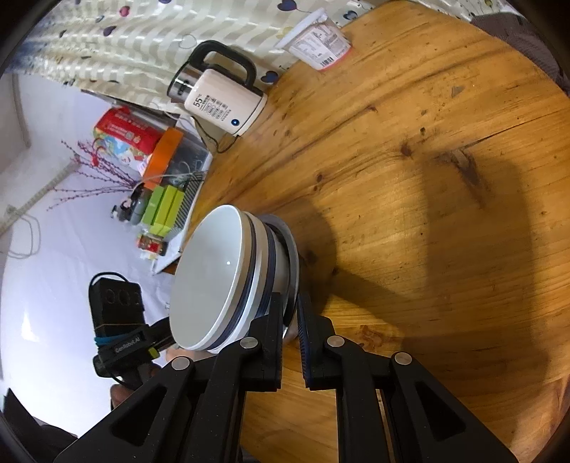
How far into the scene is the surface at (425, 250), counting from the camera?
It's roughly 0.106 m from the lens.

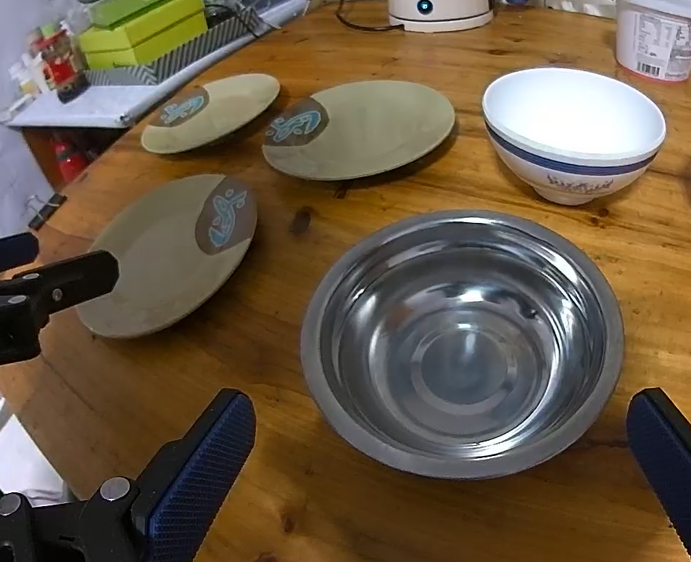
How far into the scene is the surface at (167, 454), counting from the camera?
It's roughly 0.082 m from the lens.

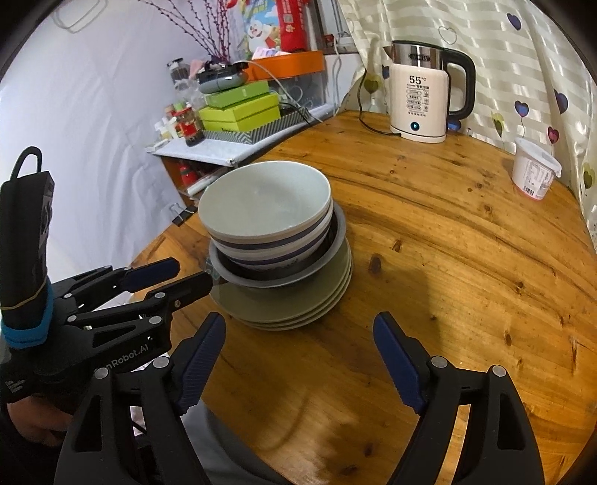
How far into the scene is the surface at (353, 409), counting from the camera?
It's roughly 0.150 m from the lens.

